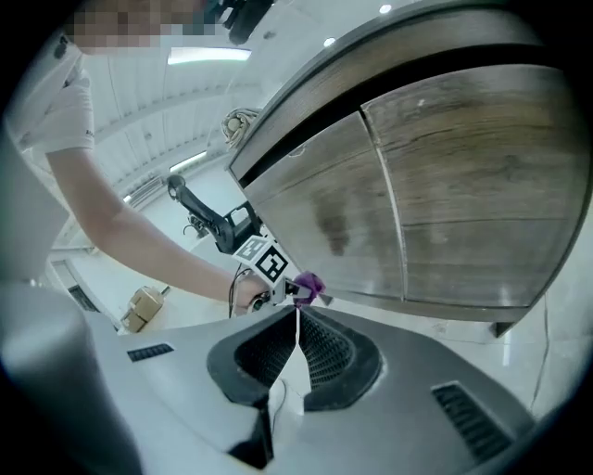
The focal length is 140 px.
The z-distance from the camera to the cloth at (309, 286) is 33.5 cm.
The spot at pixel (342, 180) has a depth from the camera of 22.4 cm.
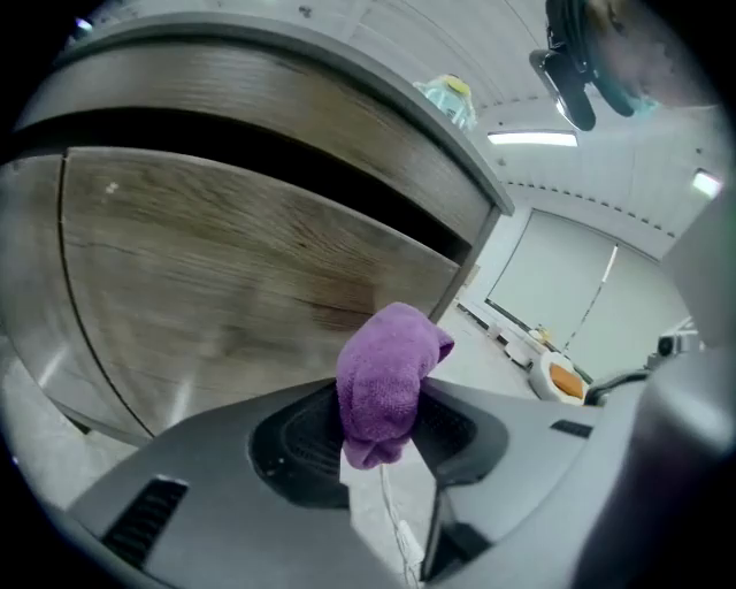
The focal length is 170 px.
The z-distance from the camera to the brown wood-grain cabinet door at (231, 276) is 9.4 cm.
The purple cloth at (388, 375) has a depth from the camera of 6.9 cm.
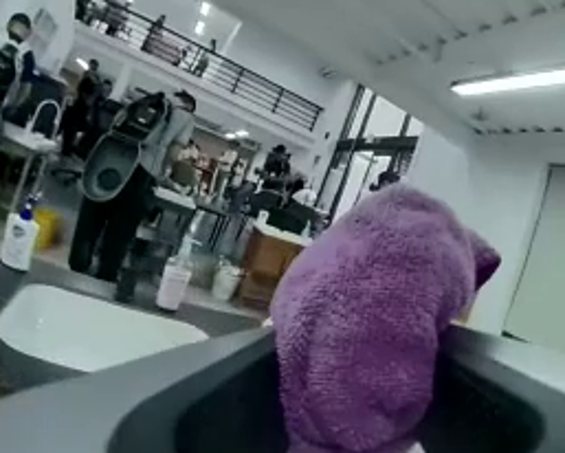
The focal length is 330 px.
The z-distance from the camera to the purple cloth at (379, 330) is 7.4 cm.
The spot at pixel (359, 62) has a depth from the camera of 323.4 cm.
